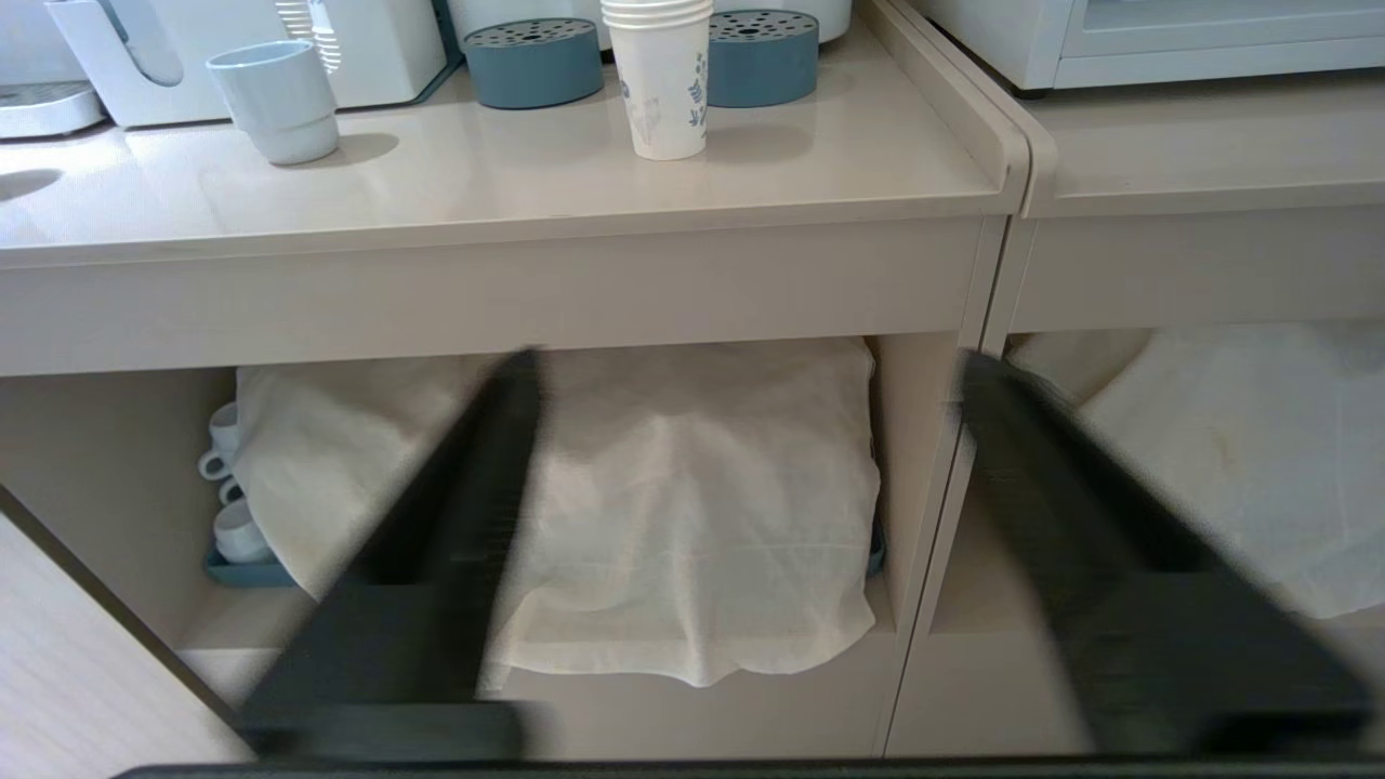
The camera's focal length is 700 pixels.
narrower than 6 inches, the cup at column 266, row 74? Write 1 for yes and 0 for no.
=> 1
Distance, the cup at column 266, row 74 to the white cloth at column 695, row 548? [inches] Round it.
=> 21 inches
